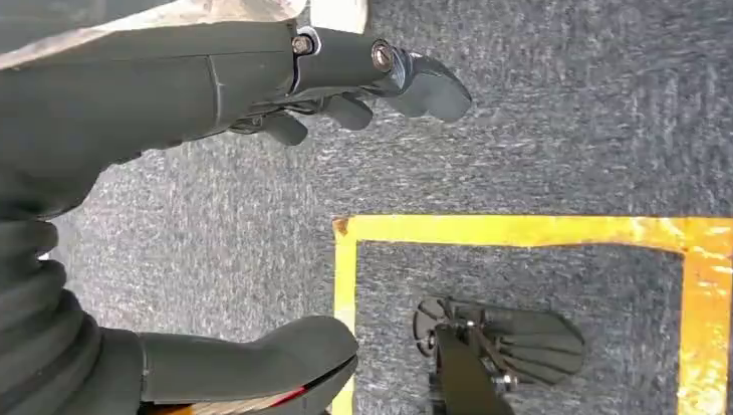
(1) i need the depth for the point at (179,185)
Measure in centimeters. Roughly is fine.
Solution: It's 102 cm away.
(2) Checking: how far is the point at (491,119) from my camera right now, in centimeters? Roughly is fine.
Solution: Close to 62 cm.
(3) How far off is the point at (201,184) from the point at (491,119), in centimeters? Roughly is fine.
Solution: Close to 67 cm.
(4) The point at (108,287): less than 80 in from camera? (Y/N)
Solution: Y
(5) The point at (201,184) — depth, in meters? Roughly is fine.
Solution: It's roughly 0.98 m from the lens.
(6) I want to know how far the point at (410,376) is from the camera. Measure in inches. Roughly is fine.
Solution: Estimated at 27 in.
